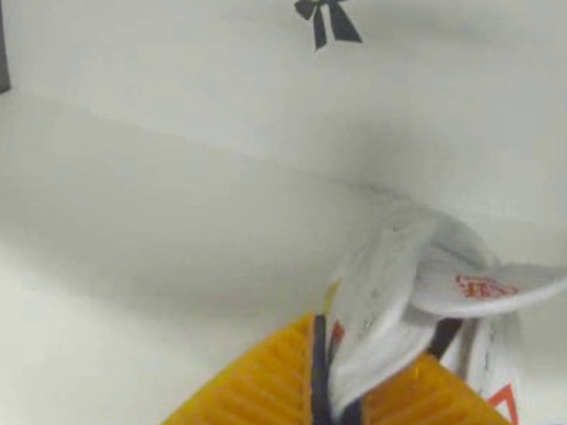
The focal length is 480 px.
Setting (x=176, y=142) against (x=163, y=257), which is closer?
(x=163, y=257)

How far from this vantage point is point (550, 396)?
187mm

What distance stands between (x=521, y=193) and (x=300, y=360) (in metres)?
0.259

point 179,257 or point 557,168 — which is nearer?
point 179,257

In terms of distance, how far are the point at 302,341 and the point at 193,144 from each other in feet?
0.780

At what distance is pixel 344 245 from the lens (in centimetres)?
27.5

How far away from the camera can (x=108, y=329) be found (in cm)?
18.5

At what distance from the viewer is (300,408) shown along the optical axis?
0.346ft

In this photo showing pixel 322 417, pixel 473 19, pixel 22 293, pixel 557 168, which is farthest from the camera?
pixel 557 168

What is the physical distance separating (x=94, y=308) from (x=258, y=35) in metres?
0.202

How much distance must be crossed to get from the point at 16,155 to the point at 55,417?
8.17 inches

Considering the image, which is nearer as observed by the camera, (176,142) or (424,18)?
(424,18)

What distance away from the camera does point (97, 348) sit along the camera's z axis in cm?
17.5

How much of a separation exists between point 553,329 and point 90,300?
0.805 ft

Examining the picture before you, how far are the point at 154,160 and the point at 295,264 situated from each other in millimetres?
134

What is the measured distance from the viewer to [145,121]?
1.121 feet

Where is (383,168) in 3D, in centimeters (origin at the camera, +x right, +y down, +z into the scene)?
(7.1, -3.4, 32.5)

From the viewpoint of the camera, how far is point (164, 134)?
34.6cm

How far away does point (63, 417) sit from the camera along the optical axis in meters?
0.142

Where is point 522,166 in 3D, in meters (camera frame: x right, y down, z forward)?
(0.169, -0.032, 0.296)

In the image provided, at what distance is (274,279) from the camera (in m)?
0.237

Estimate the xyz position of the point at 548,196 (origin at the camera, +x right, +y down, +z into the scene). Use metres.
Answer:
(0.199, -0.007, 0.310)

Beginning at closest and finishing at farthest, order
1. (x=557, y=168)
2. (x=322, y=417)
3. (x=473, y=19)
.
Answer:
(x=322, y=417), (x=473, y=19), (x=557, y=168)
